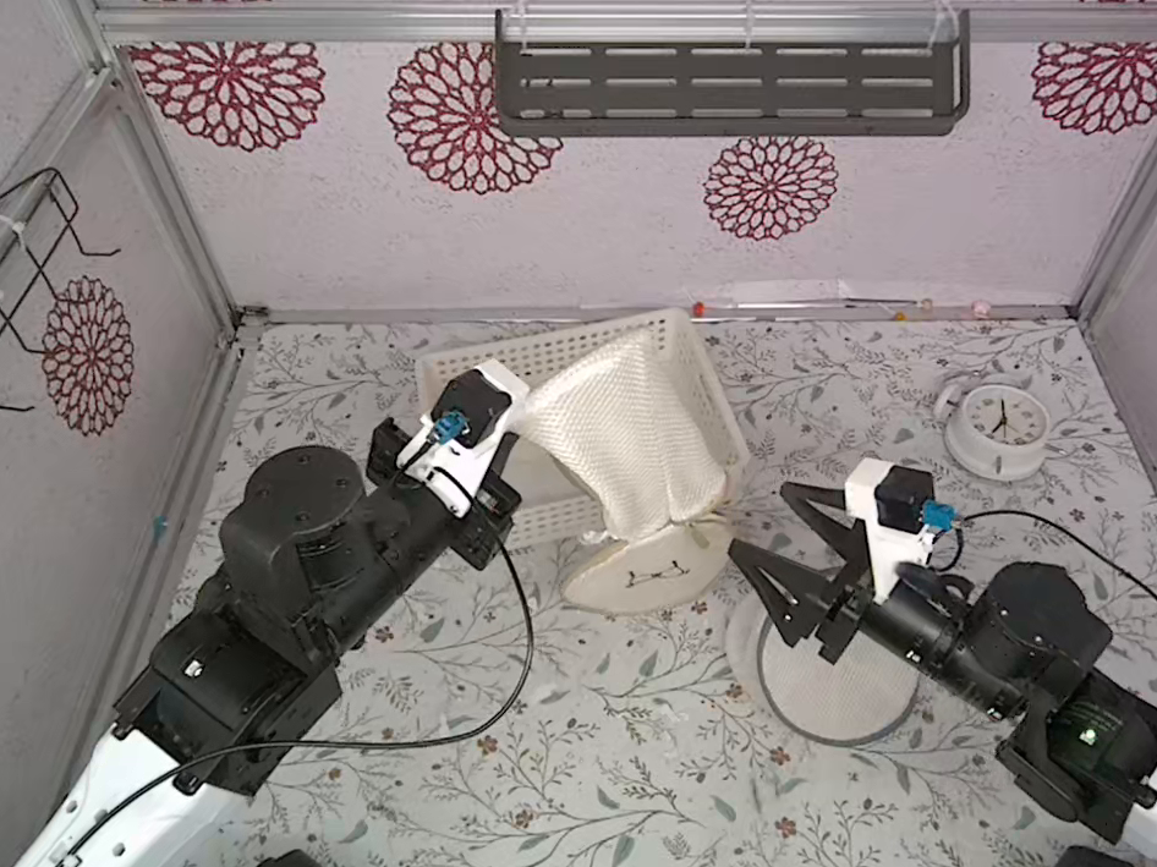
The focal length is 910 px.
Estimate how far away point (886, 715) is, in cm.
84.0
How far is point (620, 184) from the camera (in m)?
1.145
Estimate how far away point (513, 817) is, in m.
0.832
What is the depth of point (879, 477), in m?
0.566
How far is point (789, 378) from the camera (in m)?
1.175
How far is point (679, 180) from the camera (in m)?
1.139
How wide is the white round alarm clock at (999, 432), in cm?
11.6
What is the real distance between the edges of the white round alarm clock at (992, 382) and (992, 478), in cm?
12.0
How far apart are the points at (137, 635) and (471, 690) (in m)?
0.371
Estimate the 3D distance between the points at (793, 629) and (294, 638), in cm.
32.7
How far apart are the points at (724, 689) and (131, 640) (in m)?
0.626
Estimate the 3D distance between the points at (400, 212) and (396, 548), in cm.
72.3
